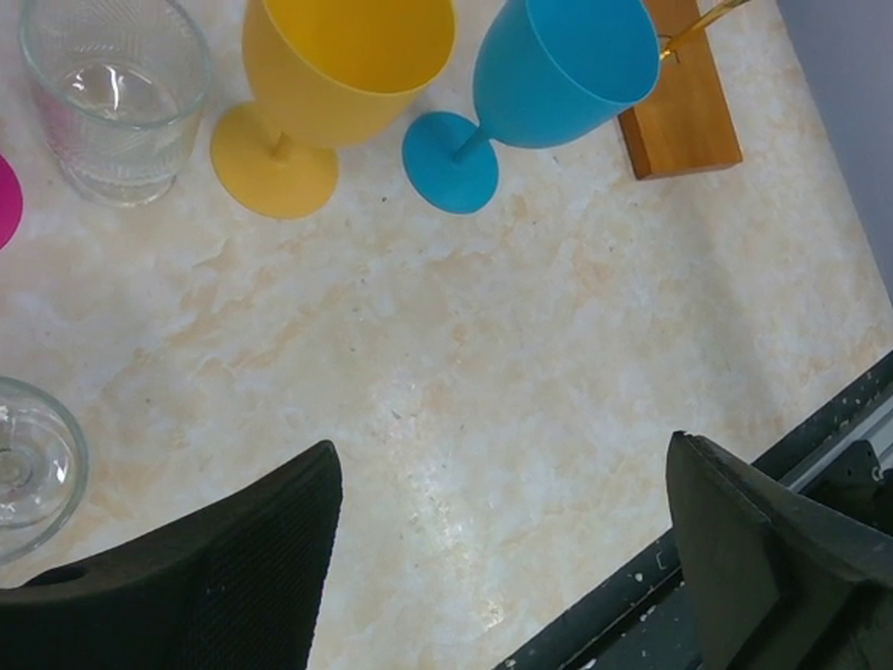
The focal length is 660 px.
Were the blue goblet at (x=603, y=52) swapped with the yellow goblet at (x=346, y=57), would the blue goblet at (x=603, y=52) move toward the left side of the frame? Yes.
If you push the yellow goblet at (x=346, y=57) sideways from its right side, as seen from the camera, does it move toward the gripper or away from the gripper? Away from the gripper.
